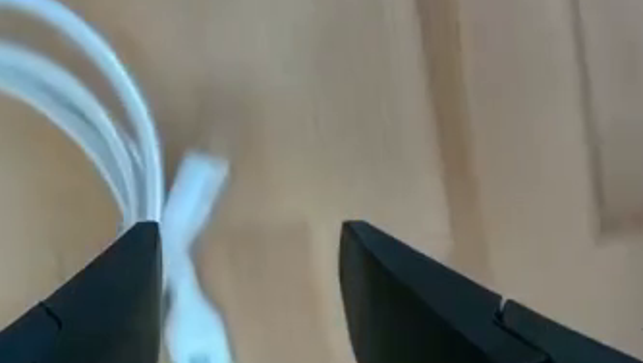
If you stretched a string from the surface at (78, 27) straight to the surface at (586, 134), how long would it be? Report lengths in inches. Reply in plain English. Measured point to point, the surface at (78, 27) and the surface at (586, 134) are 6.4 inches apart.
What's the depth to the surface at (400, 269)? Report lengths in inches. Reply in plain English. The range from the camera to the surface at (400, 269) is 3.7 inches.
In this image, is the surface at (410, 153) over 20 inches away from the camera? no
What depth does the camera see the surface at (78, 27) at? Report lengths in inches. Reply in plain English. The estimated depth of the surface at (78, 27) from the camera is 7.6 inches.
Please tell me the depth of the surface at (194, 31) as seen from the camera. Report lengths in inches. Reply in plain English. The camera sees the surface at (194, 31) at a depth of 7.8 inches.
